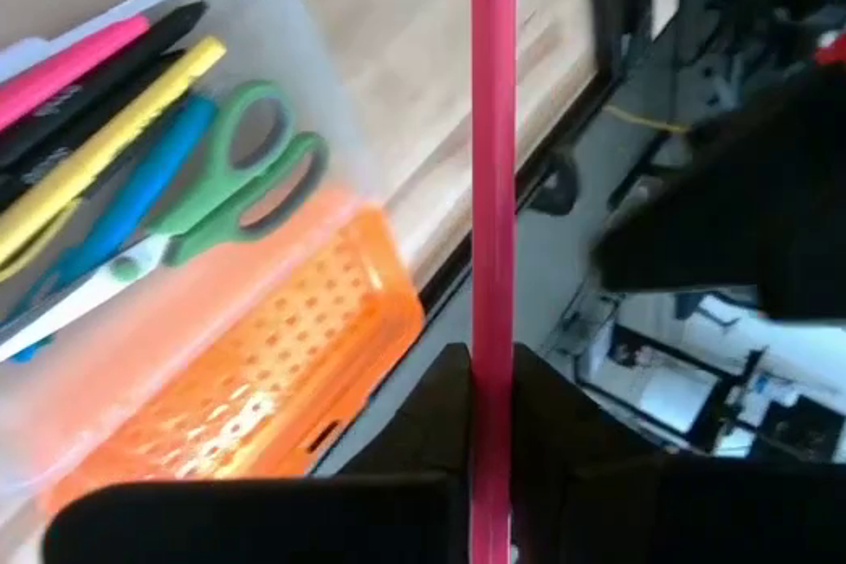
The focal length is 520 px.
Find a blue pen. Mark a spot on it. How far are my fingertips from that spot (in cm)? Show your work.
Where the fingertips would meet: at (481, 361), depth ≈ 10.9 cm
Blue pen: at (81, 259), depth ≈ 21.2 cm
Forward = object depth − fingertip depth = 21.2 − 10.9 = 10.3 cm
Right of the fingertips ≈ -15.4 cm
Down from the fingertips ≈ -2.4 cm
Total distance = √(forward² + right² + down²) = √(10.3² + (-15.4)² + (-2.4)²) = 18.7 cm
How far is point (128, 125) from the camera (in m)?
0.20
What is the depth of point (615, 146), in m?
2.86
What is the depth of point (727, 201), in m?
0.11
